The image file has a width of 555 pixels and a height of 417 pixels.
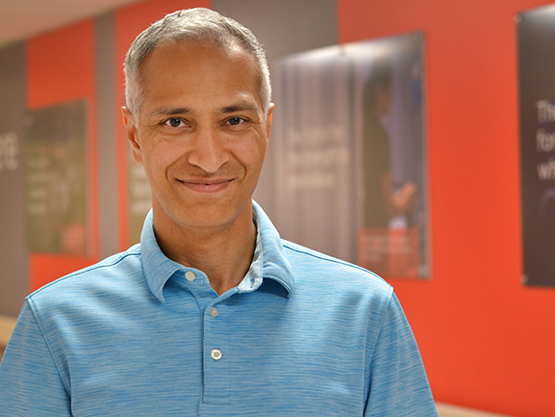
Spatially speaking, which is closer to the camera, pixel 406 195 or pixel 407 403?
pixel 407 403

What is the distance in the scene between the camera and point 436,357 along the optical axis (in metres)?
3.04

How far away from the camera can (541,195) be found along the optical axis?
102 inches

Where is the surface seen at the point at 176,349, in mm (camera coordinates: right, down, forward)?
(-139, 194, 1004)

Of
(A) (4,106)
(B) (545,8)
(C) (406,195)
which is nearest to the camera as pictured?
(B) (545,8)

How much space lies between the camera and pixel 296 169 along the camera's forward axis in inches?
140

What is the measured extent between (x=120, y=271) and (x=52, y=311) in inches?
4.8

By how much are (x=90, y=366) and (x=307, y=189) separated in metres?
2.55

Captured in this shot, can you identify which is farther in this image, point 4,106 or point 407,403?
point 4,106

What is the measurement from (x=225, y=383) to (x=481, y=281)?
205cm

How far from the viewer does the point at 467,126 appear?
113 inches

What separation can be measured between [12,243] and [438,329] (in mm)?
3970

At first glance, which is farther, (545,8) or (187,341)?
(545,8)

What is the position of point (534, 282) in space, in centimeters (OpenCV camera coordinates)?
(95, 27, 263)

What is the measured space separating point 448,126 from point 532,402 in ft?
3.67

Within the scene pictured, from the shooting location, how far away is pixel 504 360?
109 inches

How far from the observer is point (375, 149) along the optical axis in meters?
3.17

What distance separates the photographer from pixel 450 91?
115 inches

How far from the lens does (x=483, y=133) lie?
9.22 ft

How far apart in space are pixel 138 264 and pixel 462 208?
2.02m

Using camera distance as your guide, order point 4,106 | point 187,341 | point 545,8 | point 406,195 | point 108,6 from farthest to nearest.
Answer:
point 4,106 > point 108,6 > point 406,195 > point 545,8 > point 187,341

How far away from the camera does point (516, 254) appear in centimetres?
271

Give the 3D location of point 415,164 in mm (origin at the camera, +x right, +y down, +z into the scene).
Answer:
(581, -187, 3029)
